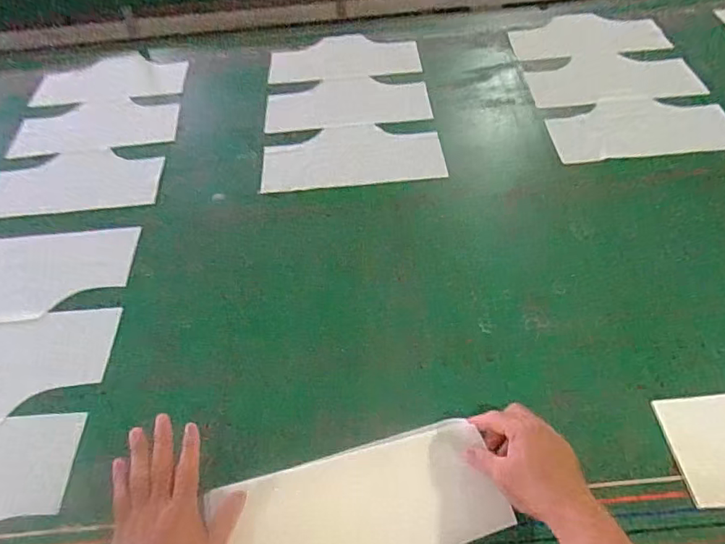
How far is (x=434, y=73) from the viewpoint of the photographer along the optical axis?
1080 mm

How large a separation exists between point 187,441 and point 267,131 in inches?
24.91

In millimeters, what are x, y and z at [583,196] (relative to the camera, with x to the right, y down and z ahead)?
(364, -124, 812)

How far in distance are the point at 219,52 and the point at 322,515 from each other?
1120 mm

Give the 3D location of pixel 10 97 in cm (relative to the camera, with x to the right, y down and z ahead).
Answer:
(-82.0, -40.6, 115.4)

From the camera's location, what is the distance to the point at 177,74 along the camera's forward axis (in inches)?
45.45

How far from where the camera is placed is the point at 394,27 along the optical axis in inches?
50.22

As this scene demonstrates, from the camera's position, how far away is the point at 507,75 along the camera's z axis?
1048 mm

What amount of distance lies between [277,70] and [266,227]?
48.1cm

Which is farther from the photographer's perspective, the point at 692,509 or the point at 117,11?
the point at 117,11

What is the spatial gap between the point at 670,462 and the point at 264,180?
0.73m

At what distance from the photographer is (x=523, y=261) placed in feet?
2.39

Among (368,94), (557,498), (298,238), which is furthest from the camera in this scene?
(368,94)

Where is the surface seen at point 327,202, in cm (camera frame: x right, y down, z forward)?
(-6.0, -12.0, 85.6)

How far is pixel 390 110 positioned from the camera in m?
1.00

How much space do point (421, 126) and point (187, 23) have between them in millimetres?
786

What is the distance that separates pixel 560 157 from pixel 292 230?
498 millimetres

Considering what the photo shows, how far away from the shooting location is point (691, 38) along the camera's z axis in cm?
113.2

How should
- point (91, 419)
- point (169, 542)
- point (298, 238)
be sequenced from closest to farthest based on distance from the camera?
point (169, 542), point (91, 419), point (298, 238)

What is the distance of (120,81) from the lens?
1142mm

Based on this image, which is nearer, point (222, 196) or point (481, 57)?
point (222, 196)

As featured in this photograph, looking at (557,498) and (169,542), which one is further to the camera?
(169,542)

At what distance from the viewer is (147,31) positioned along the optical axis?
130.4 cm
